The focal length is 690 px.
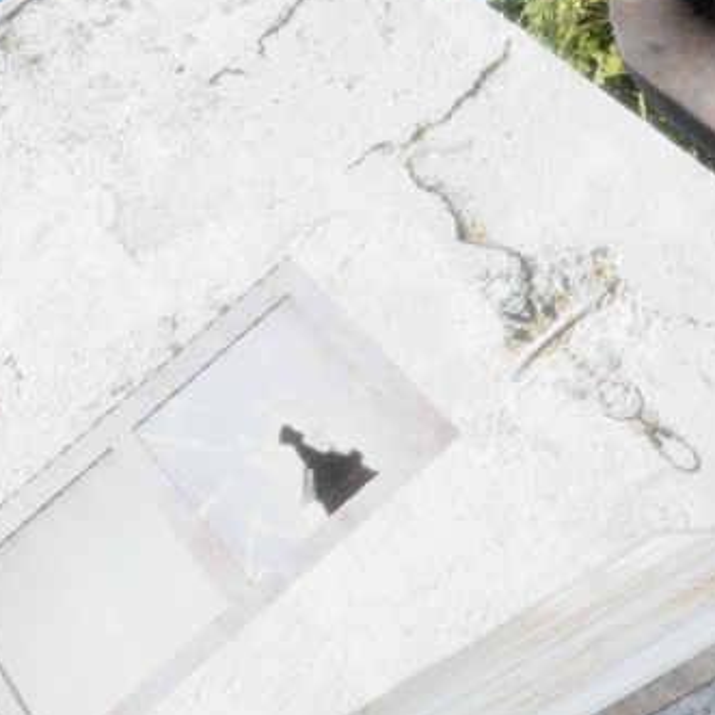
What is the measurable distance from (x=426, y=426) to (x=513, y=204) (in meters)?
1.28

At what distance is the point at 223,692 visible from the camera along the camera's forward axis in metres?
3.28

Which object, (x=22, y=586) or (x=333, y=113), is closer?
(x=333, y=113)

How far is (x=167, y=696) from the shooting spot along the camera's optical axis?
10.8 ft

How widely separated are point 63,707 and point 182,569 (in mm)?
5443

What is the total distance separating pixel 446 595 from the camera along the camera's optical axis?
338 cm

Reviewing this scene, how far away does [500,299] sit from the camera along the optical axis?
12.2 ft

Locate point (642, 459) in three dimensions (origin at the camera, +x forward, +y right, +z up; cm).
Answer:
(352, 129, -47)

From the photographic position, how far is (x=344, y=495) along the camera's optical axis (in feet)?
70.2

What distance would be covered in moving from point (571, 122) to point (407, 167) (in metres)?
0.90

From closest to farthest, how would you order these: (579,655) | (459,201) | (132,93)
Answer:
1. (579,655)
2. (459,201)
3. (132,93)

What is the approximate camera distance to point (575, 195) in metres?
3.86

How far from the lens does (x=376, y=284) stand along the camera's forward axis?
3.77m

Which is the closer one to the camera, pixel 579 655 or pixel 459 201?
pixel 579 655

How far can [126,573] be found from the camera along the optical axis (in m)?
15.9

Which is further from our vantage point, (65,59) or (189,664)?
(65,59)

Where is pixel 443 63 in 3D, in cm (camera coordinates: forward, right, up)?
(409, 46, 170)

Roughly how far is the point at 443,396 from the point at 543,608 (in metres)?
1.05

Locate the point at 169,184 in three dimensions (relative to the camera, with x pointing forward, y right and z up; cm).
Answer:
(396, -113, 103)

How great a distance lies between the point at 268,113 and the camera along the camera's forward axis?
4.05m

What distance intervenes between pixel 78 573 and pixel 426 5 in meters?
12.3

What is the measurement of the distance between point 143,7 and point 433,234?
2.44 m

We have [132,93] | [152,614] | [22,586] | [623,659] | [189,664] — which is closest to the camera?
[623,659]
